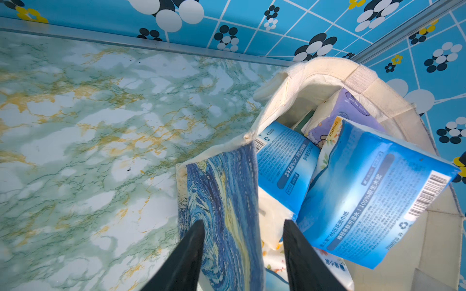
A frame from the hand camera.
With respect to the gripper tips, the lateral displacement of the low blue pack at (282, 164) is 5 centimetres to the right.
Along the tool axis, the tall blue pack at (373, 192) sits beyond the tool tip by 5 centimetres.
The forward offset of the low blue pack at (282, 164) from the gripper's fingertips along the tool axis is 9 centimetres.
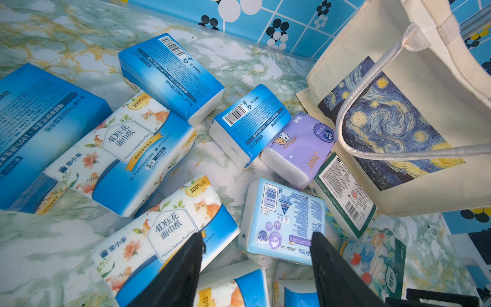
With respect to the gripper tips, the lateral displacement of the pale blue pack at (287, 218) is 5 centimetres to the right.
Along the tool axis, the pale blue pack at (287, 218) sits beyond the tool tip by 13 centimetres.
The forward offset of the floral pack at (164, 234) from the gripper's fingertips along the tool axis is 7 centimetres.
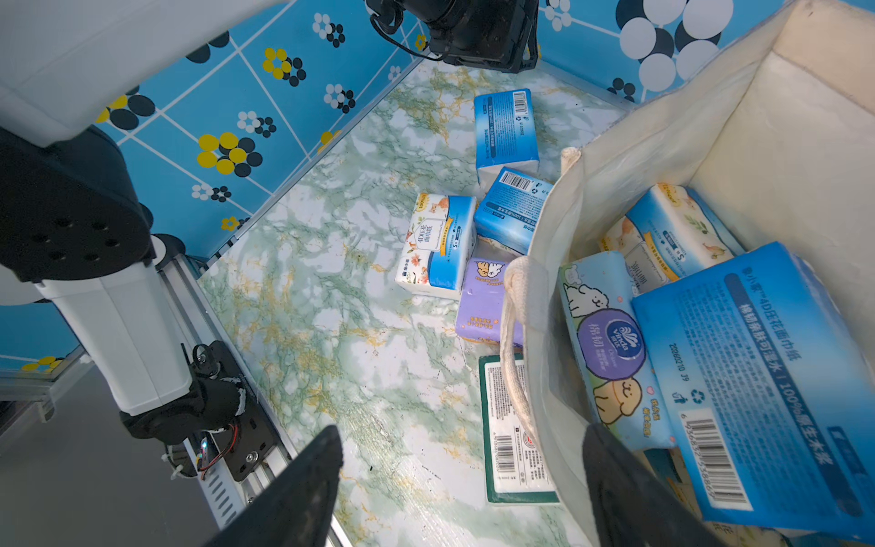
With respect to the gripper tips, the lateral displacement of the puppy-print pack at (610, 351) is 12 centimetres to the right.
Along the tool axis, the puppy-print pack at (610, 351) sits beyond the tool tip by 13 centimetres.
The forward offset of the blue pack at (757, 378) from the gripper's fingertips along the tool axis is 7 centimetres.
